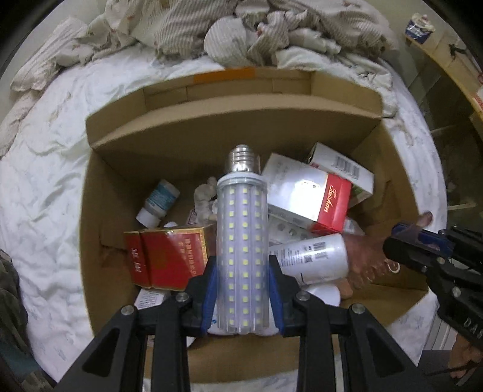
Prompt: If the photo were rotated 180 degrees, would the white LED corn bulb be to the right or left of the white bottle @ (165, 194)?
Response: left

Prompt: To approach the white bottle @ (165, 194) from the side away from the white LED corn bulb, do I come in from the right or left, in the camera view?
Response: left

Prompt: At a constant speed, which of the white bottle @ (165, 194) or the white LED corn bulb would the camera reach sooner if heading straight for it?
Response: the white LED corn bulb

